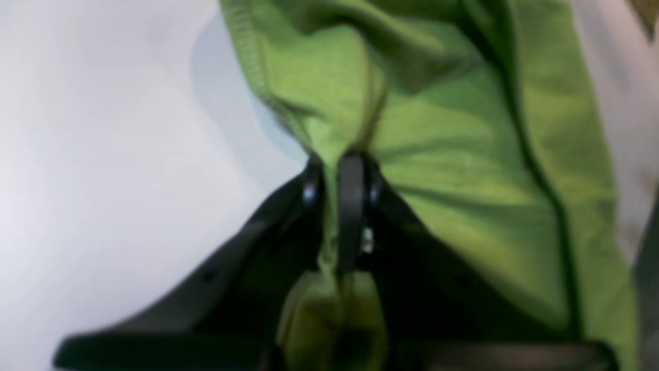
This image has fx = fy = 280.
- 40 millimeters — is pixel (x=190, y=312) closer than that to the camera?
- no
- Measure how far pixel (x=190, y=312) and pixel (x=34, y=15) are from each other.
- Close to 99 millimeters.
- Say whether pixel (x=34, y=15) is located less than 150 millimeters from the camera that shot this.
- yes
